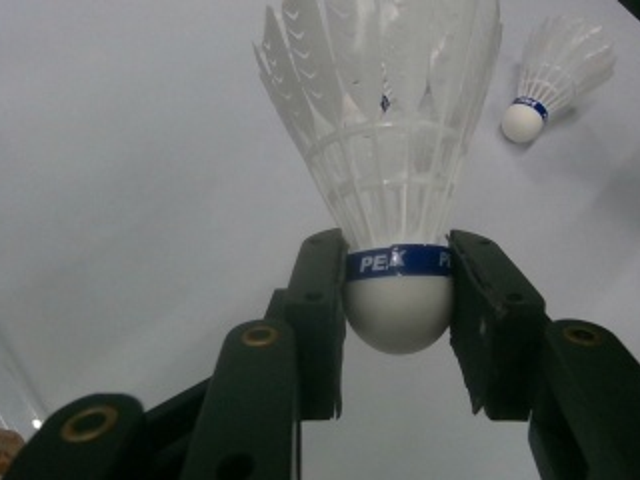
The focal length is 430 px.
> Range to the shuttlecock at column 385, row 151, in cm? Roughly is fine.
The scene depth at the shuttlecock at column 385, row 151 is 8 centimeters.
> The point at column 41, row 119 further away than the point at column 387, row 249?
yes
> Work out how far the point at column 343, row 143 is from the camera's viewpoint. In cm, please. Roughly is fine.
The point at column 343, row 143 lies at roughly 8 centimeters from the camera.
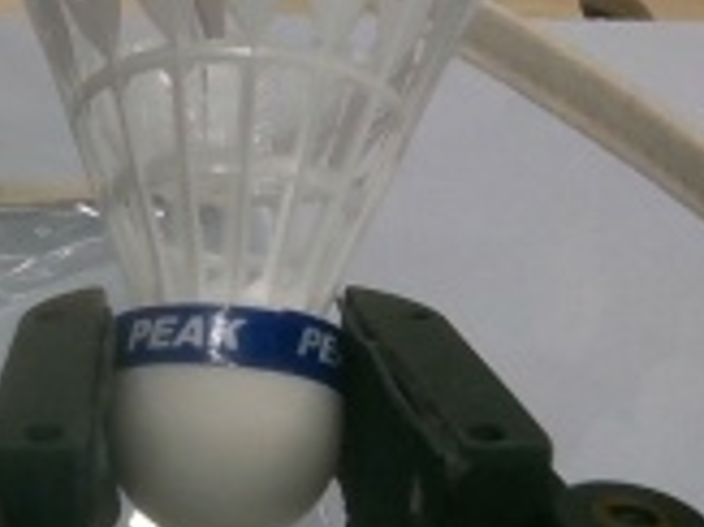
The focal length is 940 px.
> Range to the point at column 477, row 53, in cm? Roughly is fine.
The scene depth at the point at column 477, row 53 is 17 centimeters.
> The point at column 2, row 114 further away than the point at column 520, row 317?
no
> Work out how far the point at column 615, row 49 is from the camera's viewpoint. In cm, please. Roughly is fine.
The point at column 615, row 49 lies at roughly 51 centimeters from the camera.
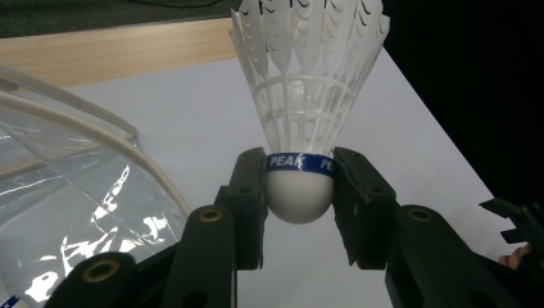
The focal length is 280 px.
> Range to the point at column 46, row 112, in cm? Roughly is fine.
The scene depth at the point at column 46, row 112 is 13 centimeters.
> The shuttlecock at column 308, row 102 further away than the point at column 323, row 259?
no
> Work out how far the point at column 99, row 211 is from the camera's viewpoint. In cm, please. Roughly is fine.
The point at column 99, row 211 lies at roughly 29 centimeters from the camera.
